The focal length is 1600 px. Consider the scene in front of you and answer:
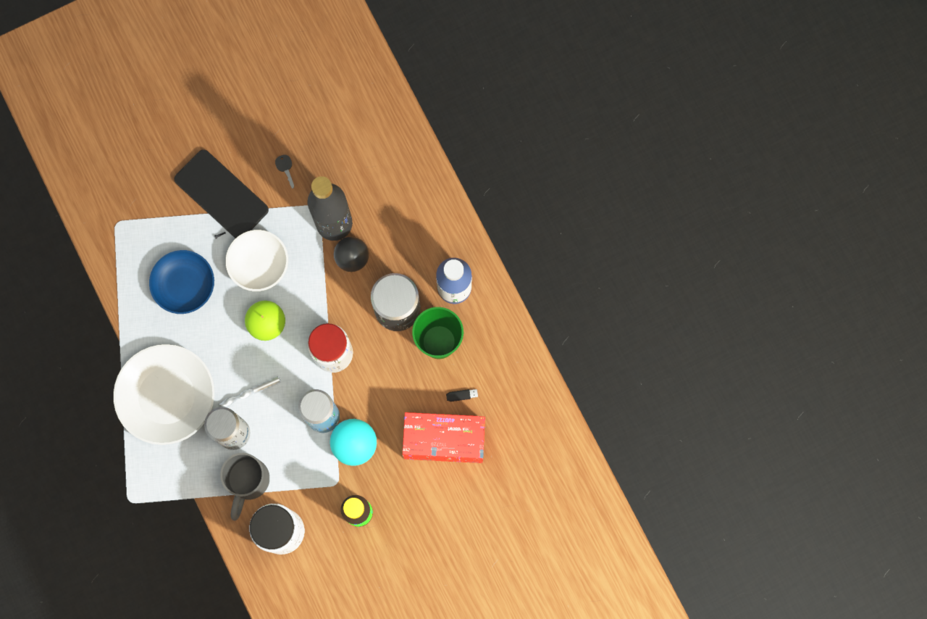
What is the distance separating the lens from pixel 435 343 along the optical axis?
101.05 inches

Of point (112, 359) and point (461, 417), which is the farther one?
point (112, 359)

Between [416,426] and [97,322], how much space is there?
3.471ft

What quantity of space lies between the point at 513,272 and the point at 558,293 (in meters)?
0.100

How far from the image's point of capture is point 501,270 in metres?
2.592

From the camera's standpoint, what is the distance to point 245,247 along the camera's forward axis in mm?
2589

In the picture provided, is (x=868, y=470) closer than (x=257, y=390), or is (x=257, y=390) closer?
(x=257, y=390)

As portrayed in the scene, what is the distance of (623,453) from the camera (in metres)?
3.216

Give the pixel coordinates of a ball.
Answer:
[351, 254]

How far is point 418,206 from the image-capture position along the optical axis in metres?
2.612

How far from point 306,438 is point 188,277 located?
1.066 ft

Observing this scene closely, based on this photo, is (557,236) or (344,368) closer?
(344,368)

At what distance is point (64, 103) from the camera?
2.645 m

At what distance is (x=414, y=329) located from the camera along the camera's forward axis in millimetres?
2481

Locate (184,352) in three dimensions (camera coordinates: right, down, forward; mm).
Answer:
(-444, 68, 2544)

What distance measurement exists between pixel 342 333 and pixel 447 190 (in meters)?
0.321

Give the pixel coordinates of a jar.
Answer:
(330, 348)

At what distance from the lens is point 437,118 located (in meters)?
3.345

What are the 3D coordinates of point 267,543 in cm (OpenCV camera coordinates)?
(-29.1, 34.8, 237.8)
